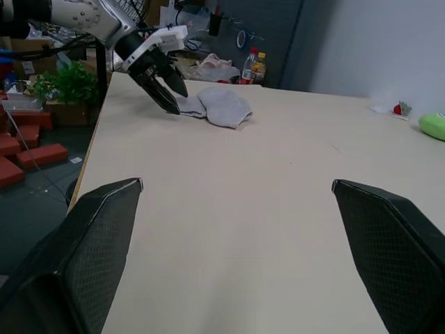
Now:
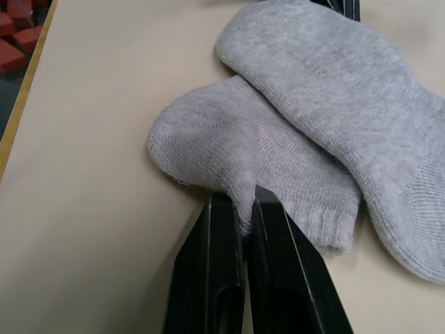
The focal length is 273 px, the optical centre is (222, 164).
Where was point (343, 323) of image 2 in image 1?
on the gripper
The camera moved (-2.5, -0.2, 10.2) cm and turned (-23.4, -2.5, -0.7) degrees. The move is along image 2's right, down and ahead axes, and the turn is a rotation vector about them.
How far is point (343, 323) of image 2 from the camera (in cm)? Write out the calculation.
In image 1: it moves with the camera, so can't triangulate
Depth by eye: about 5.3 cm
